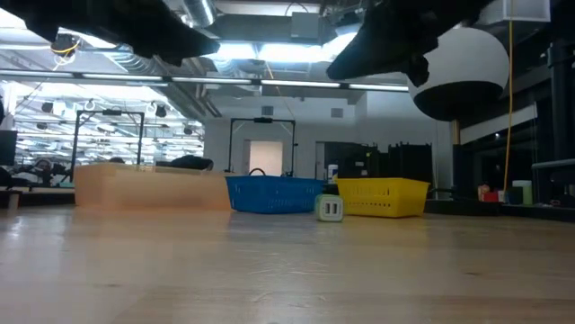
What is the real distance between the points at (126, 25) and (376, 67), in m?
0.27
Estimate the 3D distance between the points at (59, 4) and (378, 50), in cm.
35.1
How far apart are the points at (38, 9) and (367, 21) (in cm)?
36.7
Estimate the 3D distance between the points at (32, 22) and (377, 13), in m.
0.38
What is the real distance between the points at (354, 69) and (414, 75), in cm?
8.4
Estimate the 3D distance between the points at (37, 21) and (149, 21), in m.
0.14
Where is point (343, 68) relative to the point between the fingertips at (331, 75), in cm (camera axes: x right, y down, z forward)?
1.1, -0.2, -1.5
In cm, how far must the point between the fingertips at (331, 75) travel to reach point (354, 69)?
2.8
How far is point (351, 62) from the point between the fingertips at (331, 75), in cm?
2.9
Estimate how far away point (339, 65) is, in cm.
30.8
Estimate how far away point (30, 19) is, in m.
0.33
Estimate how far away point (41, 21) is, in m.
0.34
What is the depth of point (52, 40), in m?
0.36
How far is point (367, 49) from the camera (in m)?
0.29
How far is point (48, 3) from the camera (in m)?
0.33
